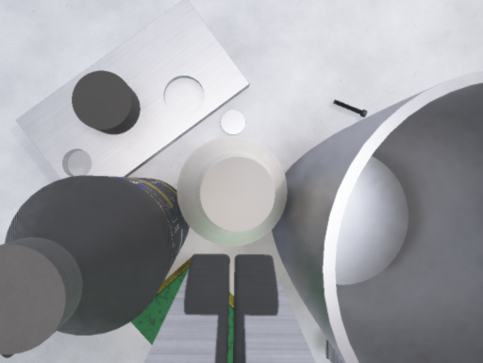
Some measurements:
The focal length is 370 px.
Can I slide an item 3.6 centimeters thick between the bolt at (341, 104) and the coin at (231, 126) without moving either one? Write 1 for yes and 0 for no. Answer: 1
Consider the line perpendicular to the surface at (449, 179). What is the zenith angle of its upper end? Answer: Approximately 87 deg.
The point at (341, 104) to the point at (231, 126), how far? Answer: Approximately 9.3 centimeters.
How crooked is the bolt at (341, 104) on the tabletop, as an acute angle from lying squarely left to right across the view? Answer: Approximately 21 deg.
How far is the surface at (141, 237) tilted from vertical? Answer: Approximately 29 deg.
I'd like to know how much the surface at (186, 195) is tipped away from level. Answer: Approximately 63 deg.
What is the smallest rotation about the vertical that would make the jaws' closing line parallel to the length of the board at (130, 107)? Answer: Approximately 38 deg.
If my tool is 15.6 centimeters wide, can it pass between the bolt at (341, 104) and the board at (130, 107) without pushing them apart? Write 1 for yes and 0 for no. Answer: 0
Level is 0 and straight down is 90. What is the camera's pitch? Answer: Approximately 86 deg.
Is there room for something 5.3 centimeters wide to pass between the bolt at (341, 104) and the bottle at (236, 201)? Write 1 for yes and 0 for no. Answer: 1
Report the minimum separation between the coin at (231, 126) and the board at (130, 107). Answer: Approximately 0.5 centimeters.
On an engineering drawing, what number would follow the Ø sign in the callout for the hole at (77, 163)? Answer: Approximately 2.2 centimeters.
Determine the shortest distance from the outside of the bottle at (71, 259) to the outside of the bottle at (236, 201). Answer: Approximately 0.6 centimeters.
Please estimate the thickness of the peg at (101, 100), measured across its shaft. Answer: Approximately 4.1 centimeters.
